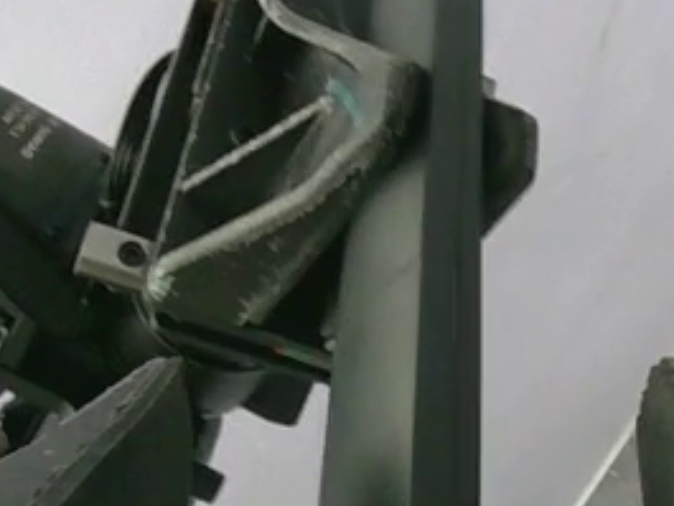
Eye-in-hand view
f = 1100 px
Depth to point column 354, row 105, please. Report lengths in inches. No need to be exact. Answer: 7 in
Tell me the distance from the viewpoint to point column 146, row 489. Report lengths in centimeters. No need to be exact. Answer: 12 cm
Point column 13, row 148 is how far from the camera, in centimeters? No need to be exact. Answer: 31 cm
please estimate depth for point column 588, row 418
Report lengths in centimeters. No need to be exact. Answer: 79 cm
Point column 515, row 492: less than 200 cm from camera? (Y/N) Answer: Y
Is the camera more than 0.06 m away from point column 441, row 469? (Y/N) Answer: Y
